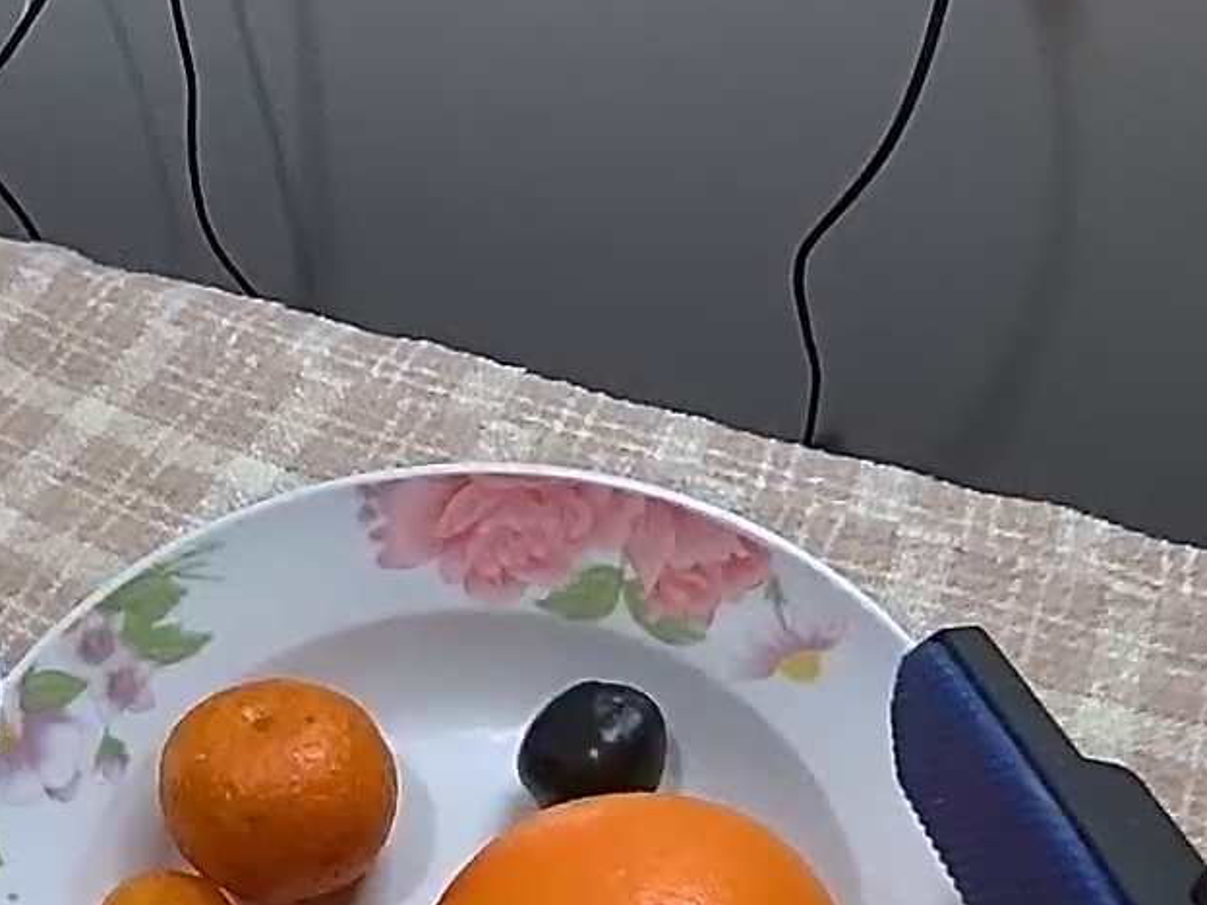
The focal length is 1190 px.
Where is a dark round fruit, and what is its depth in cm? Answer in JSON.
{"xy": [594, 737], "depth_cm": 18.5}
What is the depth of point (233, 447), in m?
0.281
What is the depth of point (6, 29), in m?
0.524
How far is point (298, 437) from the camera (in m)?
0.281
